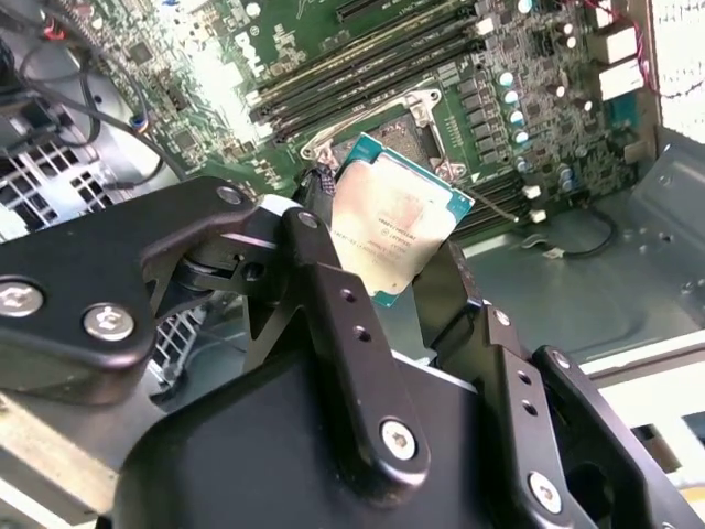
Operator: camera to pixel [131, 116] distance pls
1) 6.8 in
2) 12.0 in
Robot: 2) 12.0 in
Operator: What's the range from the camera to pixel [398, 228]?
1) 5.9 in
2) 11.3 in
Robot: 1) 5.9 in
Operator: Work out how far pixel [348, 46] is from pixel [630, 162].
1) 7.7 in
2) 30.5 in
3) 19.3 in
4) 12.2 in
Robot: 1) 7.7 in
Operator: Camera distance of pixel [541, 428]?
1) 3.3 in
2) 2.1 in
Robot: 1) 3.3 in
